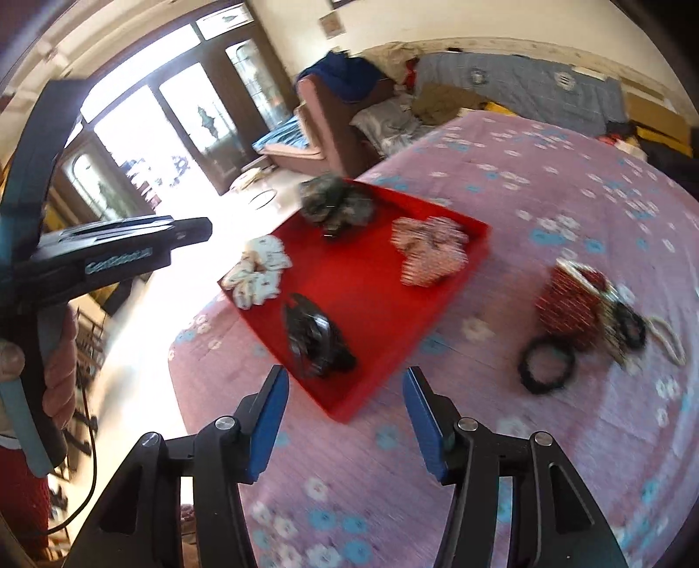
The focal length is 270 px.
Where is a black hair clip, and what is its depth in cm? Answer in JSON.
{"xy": [315, 339], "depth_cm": 22.0}
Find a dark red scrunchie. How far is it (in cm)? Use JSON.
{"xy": [568, 306], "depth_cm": 16.4}
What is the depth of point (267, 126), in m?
2.890
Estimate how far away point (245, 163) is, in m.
3.019
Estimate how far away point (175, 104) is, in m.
2.021
